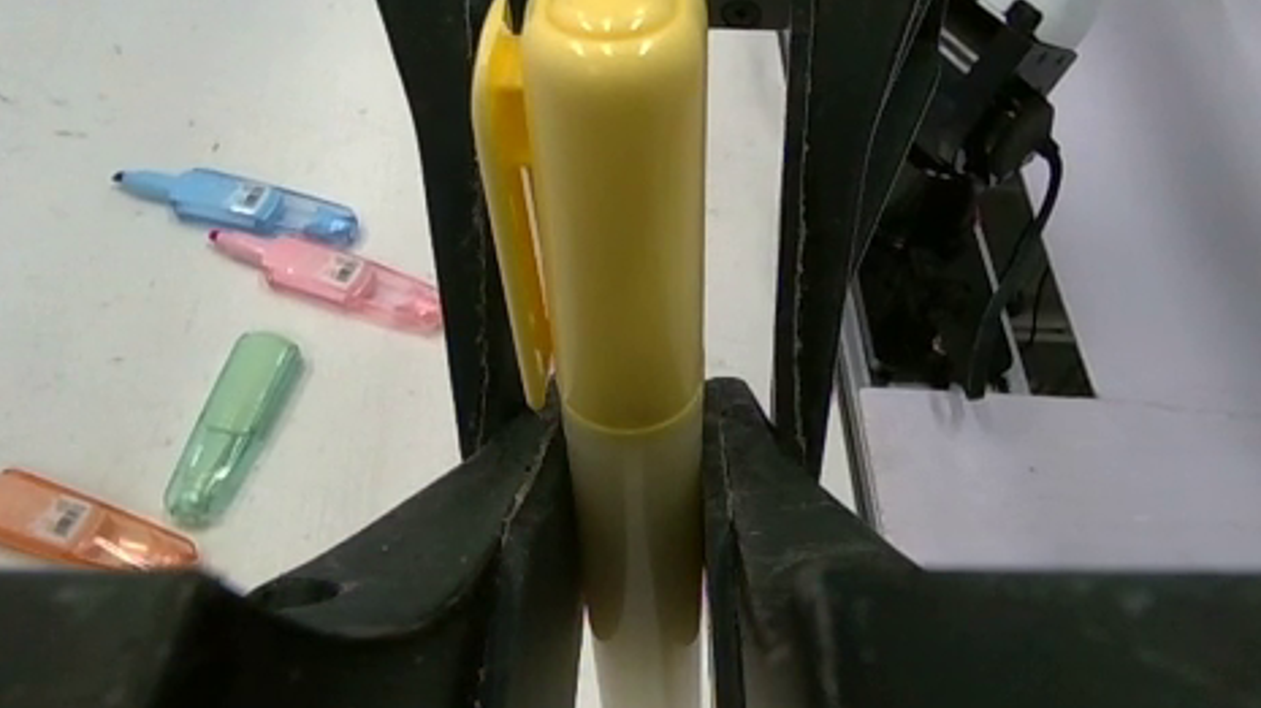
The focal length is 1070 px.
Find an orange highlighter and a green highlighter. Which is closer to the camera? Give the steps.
Orange highlighter: pixel (12, 508), depth ≈ 39.1 cm
Green highlighter: pixel (264, 364), depth ≈ 44.6 cm
Compare the depths: 39.1 < 44.6
Closer: orange highlighter
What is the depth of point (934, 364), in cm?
50.4
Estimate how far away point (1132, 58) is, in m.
0.687
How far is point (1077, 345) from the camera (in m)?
0.535
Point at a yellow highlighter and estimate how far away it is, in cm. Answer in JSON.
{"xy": [589, 101], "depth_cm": 7.9}
